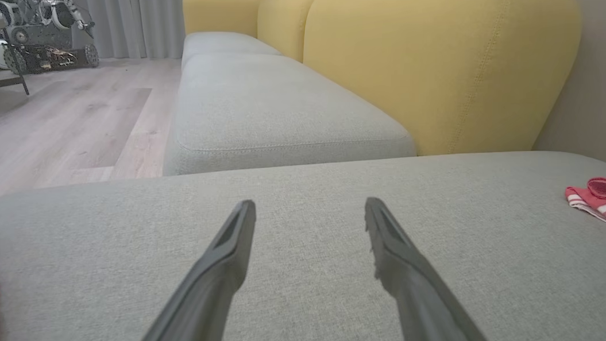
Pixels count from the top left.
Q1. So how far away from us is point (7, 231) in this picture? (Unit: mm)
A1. 258 millimeters

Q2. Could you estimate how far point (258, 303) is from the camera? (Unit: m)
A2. 0.197 meters

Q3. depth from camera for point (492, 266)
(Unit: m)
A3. 0.236 meters

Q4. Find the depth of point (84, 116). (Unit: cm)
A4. 153.0 centimeters

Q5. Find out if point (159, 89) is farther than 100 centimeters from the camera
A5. yes

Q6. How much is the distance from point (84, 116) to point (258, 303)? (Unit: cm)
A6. 181.0 centimeters

